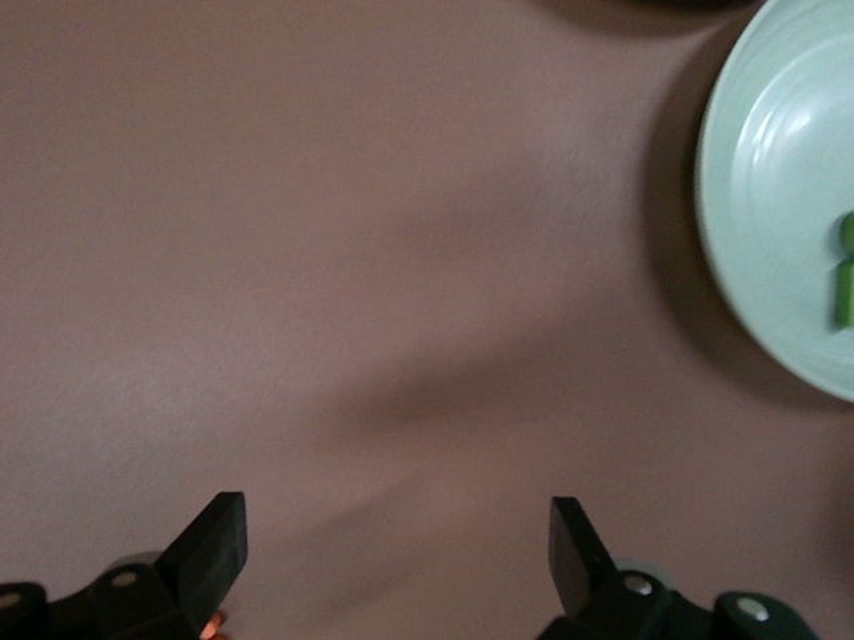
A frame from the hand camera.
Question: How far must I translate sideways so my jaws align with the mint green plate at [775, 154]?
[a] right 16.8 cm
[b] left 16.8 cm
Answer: a

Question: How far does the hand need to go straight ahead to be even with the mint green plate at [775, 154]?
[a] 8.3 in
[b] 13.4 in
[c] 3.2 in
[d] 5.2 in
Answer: c

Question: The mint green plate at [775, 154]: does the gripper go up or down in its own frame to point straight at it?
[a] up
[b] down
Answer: a

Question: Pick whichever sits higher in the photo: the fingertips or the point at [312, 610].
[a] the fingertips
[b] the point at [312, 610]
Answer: a

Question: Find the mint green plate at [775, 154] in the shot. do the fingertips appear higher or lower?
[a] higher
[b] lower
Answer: b

